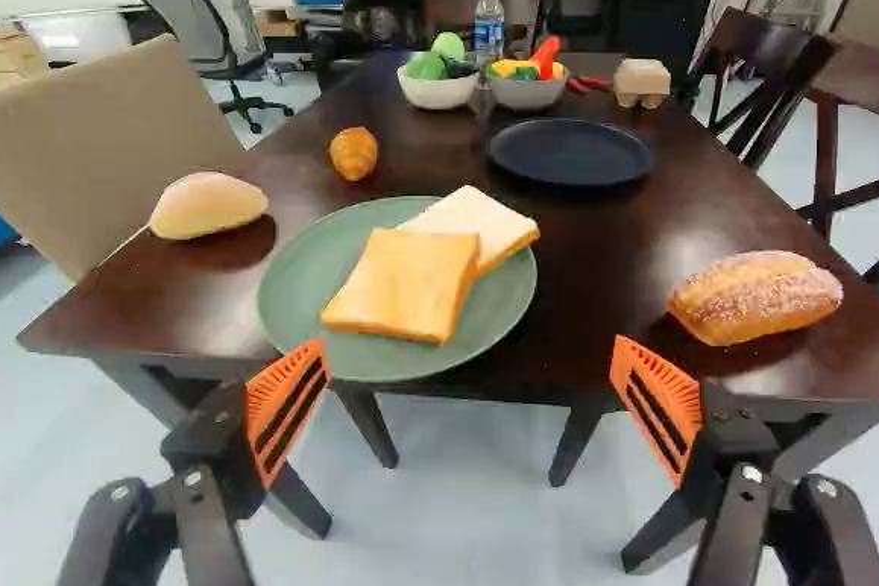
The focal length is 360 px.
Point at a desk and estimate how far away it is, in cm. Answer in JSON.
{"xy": [608, 254], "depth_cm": 37.6}
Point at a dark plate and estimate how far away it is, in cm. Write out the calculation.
Location: (570, 152)
Edge pixels: (489, 145), (653, 159)
Apparent size = sqrt((653 - 489)**2 + (159 - 145)**2) = 165 px
Physical size ~ 24.1 cm
Depth = focal length * physical size / apparent size = 360 * 24.1 / 165 = 52.6 cm
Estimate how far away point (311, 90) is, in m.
3.250
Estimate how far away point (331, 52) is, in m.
2.301
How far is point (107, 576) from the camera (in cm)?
8.0
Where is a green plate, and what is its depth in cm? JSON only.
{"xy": [286, 293], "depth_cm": 31.2}
